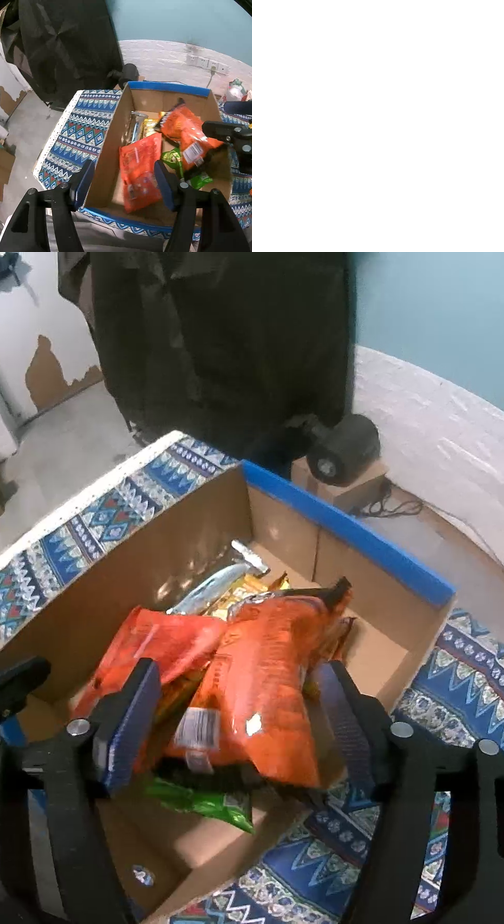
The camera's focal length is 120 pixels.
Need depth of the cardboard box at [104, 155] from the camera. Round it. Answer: Roughly 21 centimetres from the viewpoint.
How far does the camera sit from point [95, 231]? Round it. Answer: Roughly 41 centimetres from the viewpoint.
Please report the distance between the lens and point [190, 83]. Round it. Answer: Looks like 83 centimetres.
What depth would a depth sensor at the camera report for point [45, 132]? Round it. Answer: Depth: 93 centimetres.
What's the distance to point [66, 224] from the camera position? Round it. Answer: The depth is 4 centimetres.
